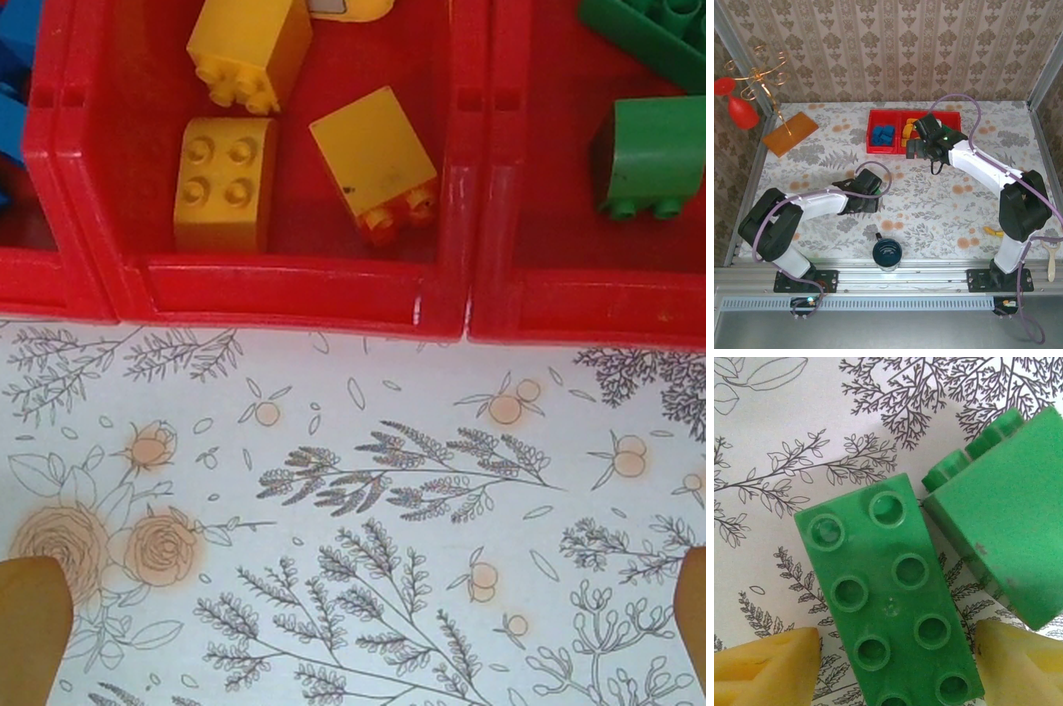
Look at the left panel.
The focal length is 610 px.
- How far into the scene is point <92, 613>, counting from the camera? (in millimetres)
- 232 mm
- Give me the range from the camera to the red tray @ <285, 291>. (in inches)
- 7.9 in
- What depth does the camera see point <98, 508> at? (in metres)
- 0.238 m
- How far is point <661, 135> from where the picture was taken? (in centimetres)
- 20.1 cm
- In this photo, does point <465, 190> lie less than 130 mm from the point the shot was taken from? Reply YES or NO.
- NO
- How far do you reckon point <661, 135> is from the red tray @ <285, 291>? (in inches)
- 5.4 in
